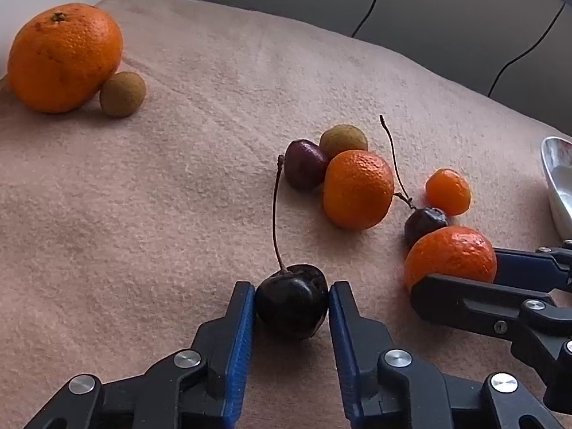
A vertical line starts at the photo's centre and slides sideways. To cross the dark cherry @ <425, 220> before reaching a side edge, which way should it slide, right or left?
right

Which side should I shove the dark cherry @ <425, 220> from, right or left, so it slides out of the frame across the more distant side edge?
right

